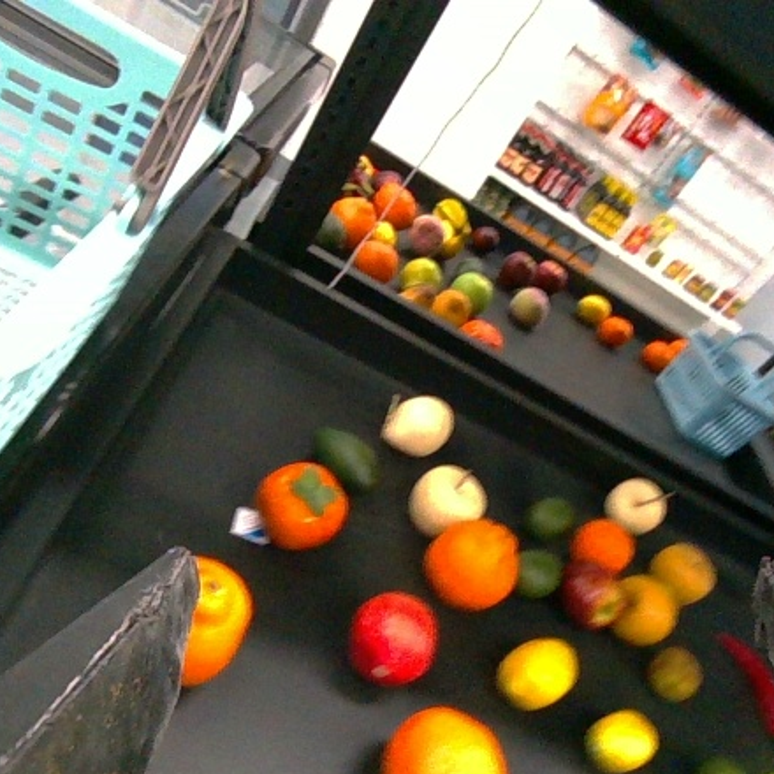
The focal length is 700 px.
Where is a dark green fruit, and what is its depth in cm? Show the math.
Position in the image: (352, 461)
Endpoints: (320, 430), (374, 484)
Span in the image = √((374 − 320)² + (484 − 430)²) = 76 px
Real span ≈ 8.7 cm
Depth = focal length × real span / span in the image = 700 × 8.7 / 76 = 80.1 cm
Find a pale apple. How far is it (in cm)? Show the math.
Position in the image: (445, 496)
Endpoints: (410, 511), (478, 484)
Span in the image = √((478 − 410)² + (511 − 484)²) = 73 px
Real span ≈ 8.6 cm
Depth = focal length × real span / span in the image = 700 × 8.6 / 73 = 82.5 cm
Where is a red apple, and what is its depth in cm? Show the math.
Position in the image: (591, 593)
Endpoints: (562, 581), (620, 611)
Span in the image = √((620 − 562)² + (611 − 581)²) = 65 px
Real span ≈ 7.6 cm
Depth = focal length × real span / span in the image = 700 × 7.6 / 65 = 81.8 cm
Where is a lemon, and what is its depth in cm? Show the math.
Position in the image: (537, 672)
Endpoints: (509, 701), (568, 642)
Span in the image = √((568 − 509)² + (701 − 642)²) = 83 px
Real span ≈ 8.5 cm
Depth = focal length × real span / span in the image = 700 × 8.5 / 83 = 71.7 cm
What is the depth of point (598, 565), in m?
0.870
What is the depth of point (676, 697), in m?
0.835
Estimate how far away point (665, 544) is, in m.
1.126
